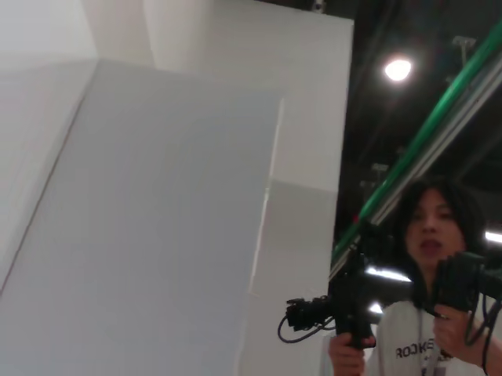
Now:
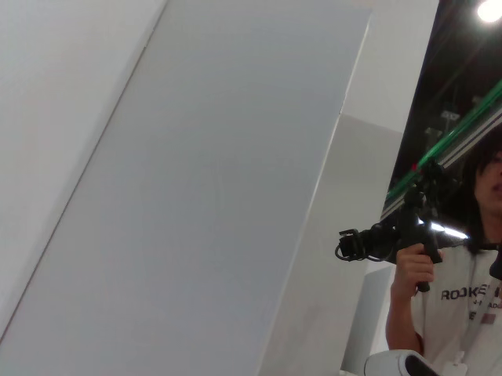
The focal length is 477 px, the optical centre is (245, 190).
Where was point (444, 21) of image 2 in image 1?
[359, 82]
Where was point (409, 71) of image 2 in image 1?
[333, 133]
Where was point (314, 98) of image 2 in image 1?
[239, 177]
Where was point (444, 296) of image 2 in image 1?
[398, 354]
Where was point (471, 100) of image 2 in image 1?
[396, 151]
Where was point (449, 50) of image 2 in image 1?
[369, 108]
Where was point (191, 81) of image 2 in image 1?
[113, 174]
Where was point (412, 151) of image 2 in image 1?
[351, 203]
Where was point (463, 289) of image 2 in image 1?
[414, 345]
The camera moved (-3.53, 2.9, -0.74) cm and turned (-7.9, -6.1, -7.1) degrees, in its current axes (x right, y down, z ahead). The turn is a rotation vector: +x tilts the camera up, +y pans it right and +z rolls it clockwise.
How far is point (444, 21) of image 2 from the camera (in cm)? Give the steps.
In image 1: (359, 82)
Lens distortion: small
Without the rotation = (359, 82) rotated by (7.9, 6.1, 7.1) degrees = (438, 25)
Shift in x = 438 - 444 = -6 px, too small to triangulate
Estimated depth ≈ 416.3 cm
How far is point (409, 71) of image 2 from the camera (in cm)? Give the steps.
In image 1: (333, 133)
Lens distortion: small
Without the rotation = (333, 133) rotated by (7.9, 6.1, 7.1) degrees = (401, 78)
Shift in x = 401 - 409 = -8 px, too small to triangulate
Estimated depth ≈ 217.8 cm
